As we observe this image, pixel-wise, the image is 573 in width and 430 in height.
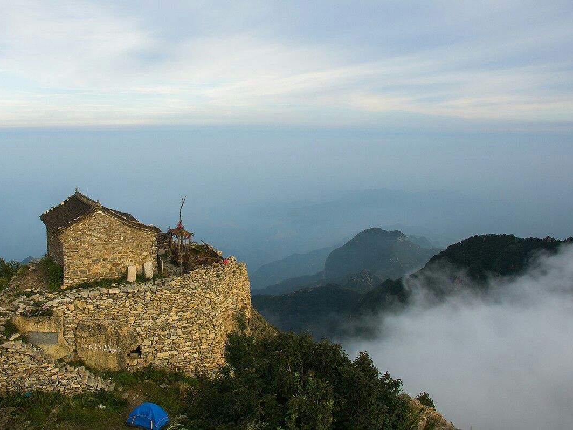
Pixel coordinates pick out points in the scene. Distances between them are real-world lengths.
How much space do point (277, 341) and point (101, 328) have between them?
9107 millimetres

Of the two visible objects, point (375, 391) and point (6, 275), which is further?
point (6, 275)

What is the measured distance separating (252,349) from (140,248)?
8.81 metres

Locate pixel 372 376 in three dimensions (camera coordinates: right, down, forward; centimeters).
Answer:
(209, 394, 1008)

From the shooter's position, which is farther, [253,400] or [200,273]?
[200,273]

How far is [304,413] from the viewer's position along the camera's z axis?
9.12 m

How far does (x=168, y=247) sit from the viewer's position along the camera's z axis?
2346 centimetres

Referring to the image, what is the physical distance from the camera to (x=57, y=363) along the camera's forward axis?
15.8 meters

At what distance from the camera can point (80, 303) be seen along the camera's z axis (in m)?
16.5

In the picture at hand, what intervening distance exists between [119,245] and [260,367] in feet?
34.1

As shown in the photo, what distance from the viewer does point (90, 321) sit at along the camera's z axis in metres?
16.6

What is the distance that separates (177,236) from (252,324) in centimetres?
624

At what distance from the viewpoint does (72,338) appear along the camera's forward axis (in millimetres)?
16368

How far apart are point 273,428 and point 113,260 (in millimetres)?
11913

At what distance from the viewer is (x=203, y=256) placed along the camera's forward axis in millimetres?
21553

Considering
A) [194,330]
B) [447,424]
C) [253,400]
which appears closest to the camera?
[253,400]

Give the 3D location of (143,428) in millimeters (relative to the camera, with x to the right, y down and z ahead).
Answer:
(-5007, 7453, 14285)

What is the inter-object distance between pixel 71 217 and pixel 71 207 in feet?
5.57

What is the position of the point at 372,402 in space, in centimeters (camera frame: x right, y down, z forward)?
(196, 429, 950)

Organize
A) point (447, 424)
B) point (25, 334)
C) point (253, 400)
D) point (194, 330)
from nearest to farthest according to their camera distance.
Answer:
point (253, 400) → point (447, 424) → point (25, 334) → point (194, 330)

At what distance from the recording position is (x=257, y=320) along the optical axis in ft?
76.5

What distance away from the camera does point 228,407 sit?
387 inches

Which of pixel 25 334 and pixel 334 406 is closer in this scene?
pixel 334 406
